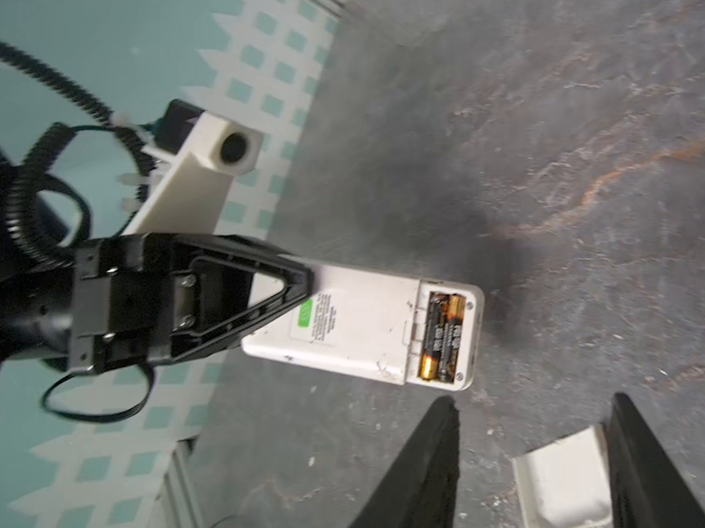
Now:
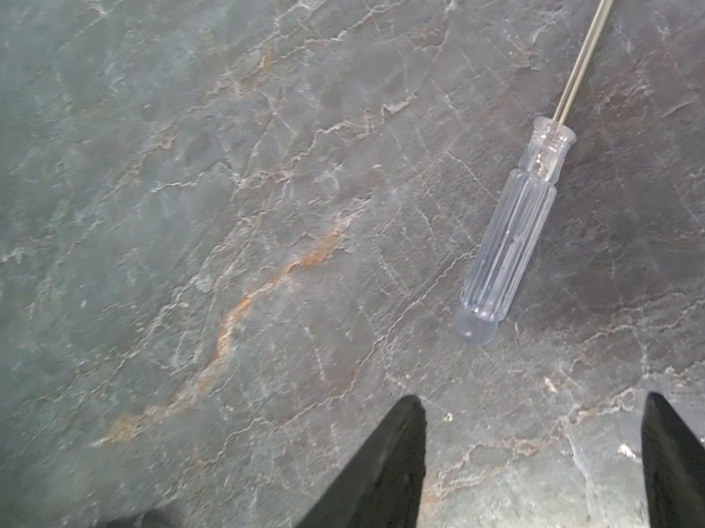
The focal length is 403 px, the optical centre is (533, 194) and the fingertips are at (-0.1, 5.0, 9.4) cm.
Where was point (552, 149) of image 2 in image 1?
out of view
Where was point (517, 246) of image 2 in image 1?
out of view
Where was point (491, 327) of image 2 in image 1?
out of view
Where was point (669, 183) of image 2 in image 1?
out of view
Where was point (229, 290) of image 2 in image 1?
[604, 162]
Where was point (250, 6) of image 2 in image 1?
out of view
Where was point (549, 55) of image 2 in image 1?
out of view
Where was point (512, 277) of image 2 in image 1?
out of view
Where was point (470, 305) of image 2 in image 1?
out of view
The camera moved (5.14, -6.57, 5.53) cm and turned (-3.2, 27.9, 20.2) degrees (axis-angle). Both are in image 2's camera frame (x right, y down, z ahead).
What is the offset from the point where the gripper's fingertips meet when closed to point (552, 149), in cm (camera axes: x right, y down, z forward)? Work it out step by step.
Match in image 1: out of view, so can't triangulate
Estimated depth ≈ 13.1 cm
Right of the camera = (x − centre x) × depth / focal length = (552 − 533) × 13.1 / 403 = 0.6 cm
Down from the camera = (y − centre y) × depth / focal length = (149 − 194) × 13.1 / 403 = -1.5 cm
Offset = (right, down, depth) − fingertips = (0.6, -1.5, 13.1) − (-0.1, 5.0, 9.4) = (0.7, -6.5, 3.7) cm
Between the fingers? no
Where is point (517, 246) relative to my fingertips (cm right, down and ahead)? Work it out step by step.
Match in image 1: out of view, so can't triangulate
Estimated depth ≈ 13.6 cm
Right of the camera ≈ -0.5 cm
Down from the camera ≈ 1.6 cm
Offset = (right, down, depth) − fingertips = (-0.5, 1.6, 13.6) − (-0.1, 5.0, 9.4) = (-0.4, -3.4, 4.2) cm
Between the fingers? no
